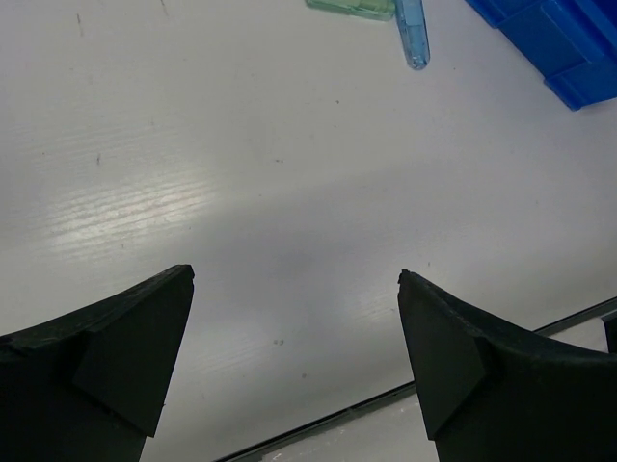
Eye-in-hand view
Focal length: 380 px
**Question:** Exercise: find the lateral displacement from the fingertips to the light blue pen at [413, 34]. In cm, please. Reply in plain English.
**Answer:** The arm's lateral step to align the jaws with the light blue pen at [413, 34] is 10.0cm to the right.

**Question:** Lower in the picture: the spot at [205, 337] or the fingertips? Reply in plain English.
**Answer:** The spot at [205, 337] is lower in the picture.

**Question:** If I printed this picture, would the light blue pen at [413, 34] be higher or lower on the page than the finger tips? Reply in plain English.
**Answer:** In the picture, the light blue pen at [413, 34] appears higher than the finger tips.

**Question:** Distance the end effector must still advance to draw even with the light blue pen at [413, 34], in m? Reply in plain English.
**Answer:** In the pointing direction, the distance still to close between the jaws and the light blue pen at [413, 34] is 0.283m.

